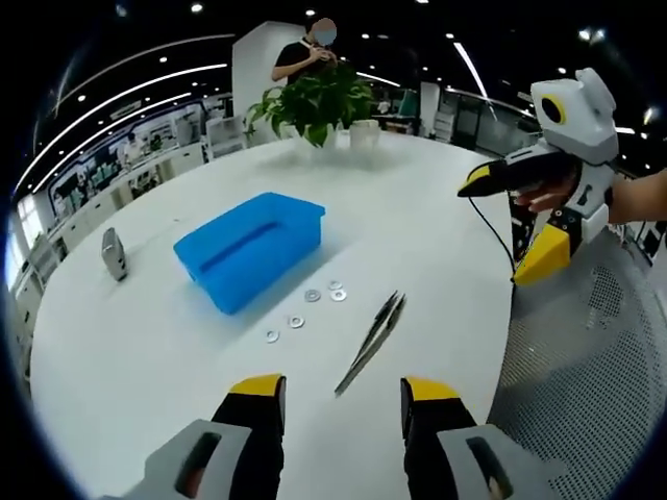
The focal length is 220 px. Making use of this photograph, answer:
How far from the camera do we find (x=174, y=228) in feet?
1.111

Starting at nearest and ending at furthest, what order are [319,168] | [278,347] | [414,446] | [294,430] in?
[414,446] < [294,430] < [278,347] < [319,168]

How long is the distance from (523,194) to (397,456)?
0.876 ft

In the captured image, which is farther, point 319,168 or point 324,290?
point 319,168

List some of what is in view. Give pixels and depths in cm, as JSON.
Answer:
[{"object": "tweezers", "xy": [372, 342], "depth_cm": 18.8}]

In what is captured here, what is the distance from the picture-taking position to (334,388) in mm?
156

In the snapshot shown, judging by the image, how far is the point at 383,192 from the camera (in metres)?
0.439

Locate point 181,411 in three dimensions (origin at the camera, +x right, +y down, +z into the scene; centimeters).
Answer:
(-14.2, 12.2, 11.9)

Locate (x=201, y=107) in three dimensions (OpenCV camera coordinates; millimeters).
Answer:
(-3056, -3443, 2913)

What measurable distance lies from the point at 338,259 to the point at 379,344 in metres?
0.122

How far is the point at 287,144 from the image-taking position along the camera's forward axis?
0.917 metres

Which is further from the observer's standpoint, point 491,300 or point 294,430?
point 491,300

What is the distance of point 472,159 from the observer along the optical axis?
885 mm

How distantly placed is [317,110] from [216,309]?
53.8cm

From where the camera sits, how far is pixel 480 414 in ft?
0.423

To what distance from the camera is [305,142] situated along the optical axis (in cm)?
57.2

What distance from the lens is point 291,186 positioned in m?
0.458

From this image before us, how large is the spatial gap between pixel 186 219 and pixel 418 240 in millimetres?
451
